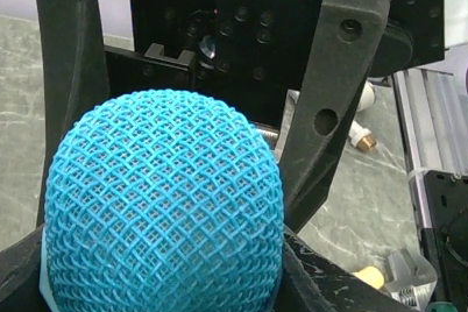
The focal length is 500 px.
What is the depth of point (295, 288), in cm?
9.4
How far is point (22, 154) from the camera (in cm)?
56.7
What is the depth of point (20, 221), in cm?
52.1
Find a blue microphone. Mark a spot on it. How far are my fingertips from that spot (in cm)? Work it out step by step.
Where the fingertips would meet: pixel (173, 219), depth ≈ 14.9 cm
Blue microphone: pixel (163, 239), depth ≈ 8.2 cm
Forward = object depth - fingertip depth = 8.2 - 14.9 = -6.7 cm
Right of the fingertips ≈ 0.1 cm
Down from the fingertips ≈ -0.5 cm
Total distance = √(forward² + right² + down²) = √((-6.7)² + 0.1² + (-0.5)²) = 6.7 cm
